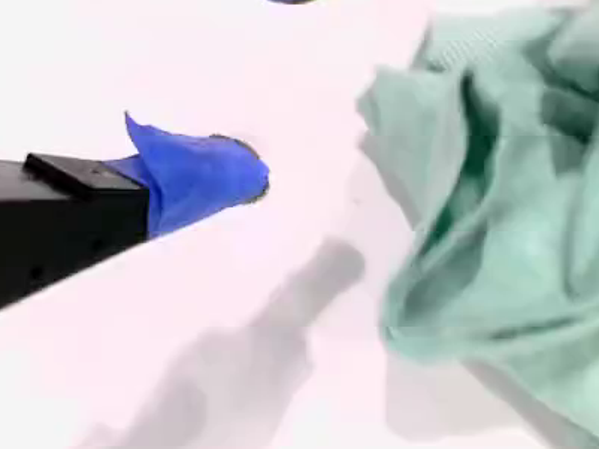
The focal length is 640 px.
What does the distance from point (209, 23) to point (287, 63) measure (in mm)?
56

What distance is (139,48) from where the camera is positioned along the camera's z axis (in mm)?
306

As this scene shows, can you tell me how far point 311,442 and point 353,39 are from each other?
0.545 feet

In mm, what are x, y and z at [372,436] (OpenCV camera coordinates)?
(21, 65, 189)

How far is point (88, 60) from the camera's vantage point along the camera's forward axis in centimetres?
31.7

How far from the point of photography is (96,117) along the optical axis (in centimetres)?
29.6

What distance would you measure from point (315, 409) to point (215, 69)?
0.165 metres

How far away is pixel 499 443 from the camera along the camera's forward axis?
0.176m

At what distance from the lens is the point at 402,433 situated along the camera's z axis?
0.611 feet

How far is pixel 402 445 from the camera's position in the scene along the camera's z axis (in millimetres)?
185

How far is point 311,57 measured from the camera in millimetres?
262

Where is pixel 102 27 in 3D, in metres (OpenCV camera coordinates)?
(-0.100, -0.111, 0.325)

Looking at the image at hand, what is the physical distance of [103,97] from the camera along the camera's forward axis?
30.0cm

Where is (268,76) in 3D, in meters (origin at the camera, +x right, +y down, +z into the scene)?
(-0.013, -0.069, 0.266)

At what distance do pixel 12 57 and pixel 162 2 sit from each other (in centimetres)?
8.9

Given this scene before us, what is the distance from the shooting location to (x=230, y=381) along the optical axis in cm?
21.2
